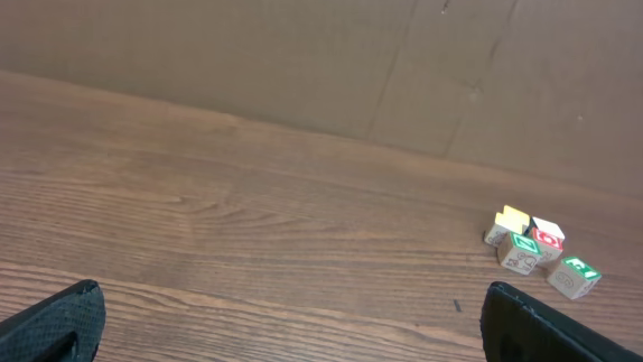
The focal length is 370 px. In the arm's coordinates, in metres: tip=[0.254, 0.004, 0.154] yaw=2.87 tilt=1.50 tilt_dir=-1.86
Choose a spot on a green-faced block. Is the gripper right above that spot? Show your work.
Green-faced block: pixel (571, 261)
Spot straight below the gripper: below the image
Offset right in the image ≈ 0.338 m
Offset up in the image ≈ 0.220 m
Image right, in the arm's axes = (cos(yaw), sin(yaw)) = (cos(2.87), sin(2.87)) = (-0.963, 0.268)
Image up, in the arm's axes = (-sin(yaw), cos(yaw)) = (-0.268, -0.963)
Move = offset right * image right + offset up * image up = 0.338 * (-0.963, 0.268) + 0.220 * (-0.268, -0.963) = (-0.384, -0.121) m
New position = tip + move = (0.254, 0.004) + (-0.384, -0.121) = (-0.130, -0.117) m
Distance to move = sqrt((-0.384)^2 + (-0.121)^2) = 0.403 m
Lined up (within 0.02 m)? 0.403 >= 0.02, so no
